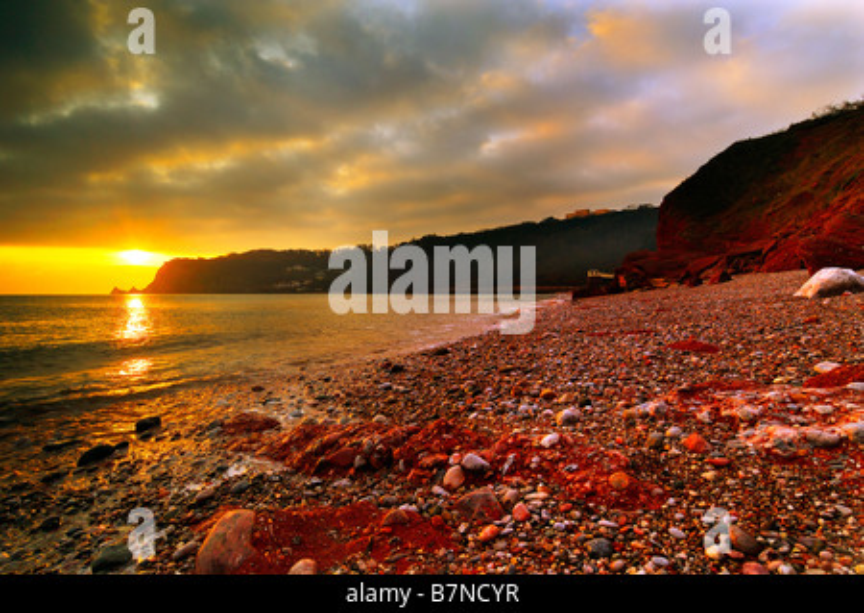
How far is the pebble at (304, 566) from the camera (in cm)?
238.5
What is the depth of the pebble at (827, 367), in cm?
442.8
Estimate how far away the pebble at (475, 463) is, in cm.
347.7
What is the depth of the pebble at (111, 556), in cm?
285.4
